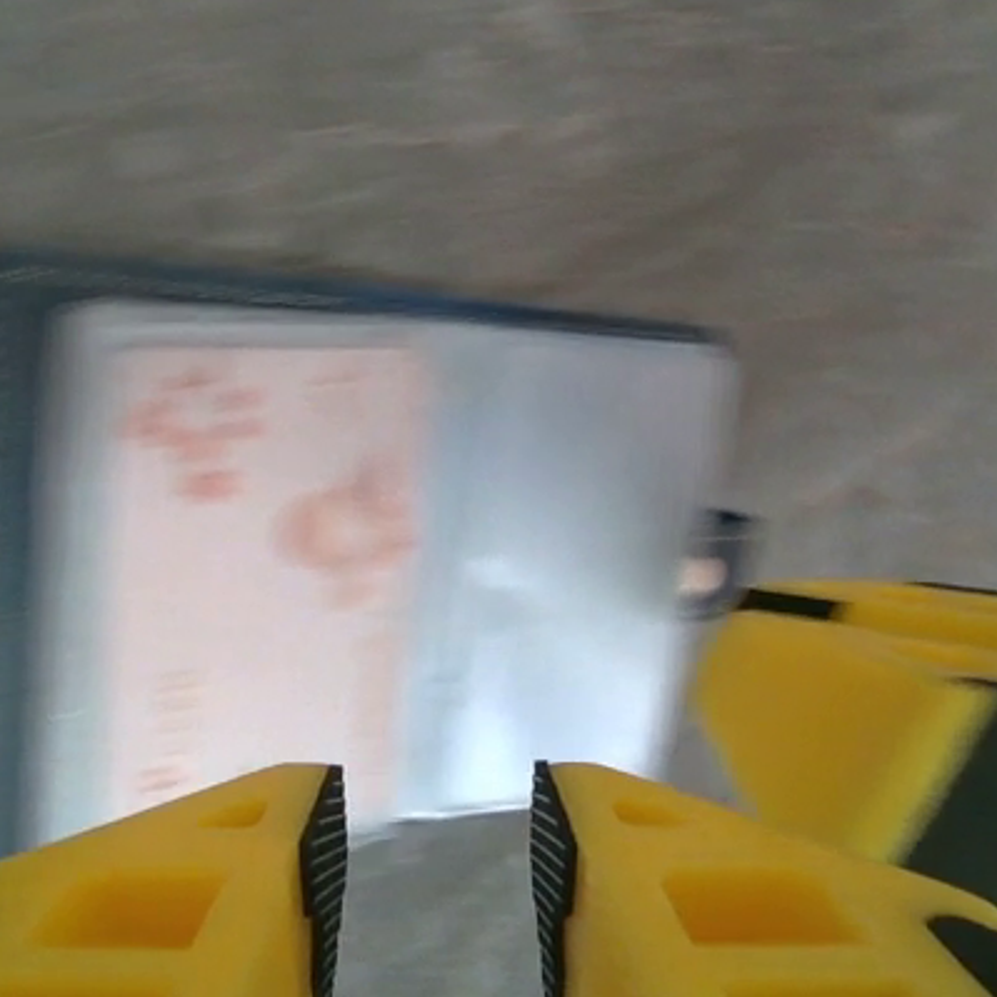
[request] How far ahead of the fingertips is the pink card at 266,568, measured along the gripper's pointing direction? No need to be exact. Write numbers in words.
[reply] Six centimetres
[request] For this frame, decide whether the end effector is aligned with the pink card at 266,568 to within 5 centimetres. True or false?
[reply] True
